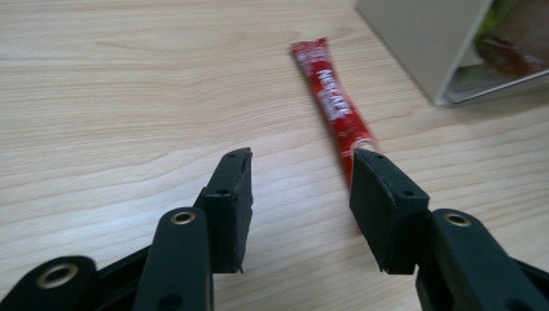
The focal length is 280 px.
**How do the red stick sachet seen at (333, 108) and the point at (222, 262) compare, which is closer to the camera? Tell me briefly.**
That would be the point at (222, 262).

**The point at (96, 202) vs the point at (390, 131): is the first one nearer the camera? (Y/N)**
Y

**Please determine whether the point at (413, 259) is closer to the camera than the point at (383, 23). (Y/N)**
Y

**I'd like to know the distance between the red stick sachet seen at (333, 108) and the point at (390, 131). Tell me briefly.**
The distance is about 1.7 in.

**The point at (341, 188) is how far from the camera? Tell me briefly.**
About 5.9 in.

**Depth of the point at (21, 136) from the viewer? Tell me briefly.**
Estimated at 5.5 in.

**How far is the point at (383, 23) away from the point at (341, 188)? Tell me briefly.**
Close to 6.1 in.

